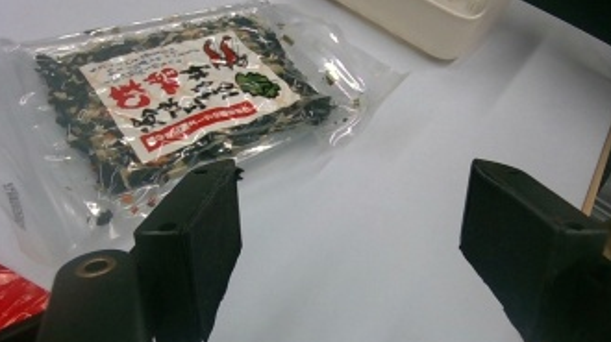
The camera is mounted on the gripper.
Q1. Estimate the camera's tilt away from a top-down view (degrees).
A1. 40 deg

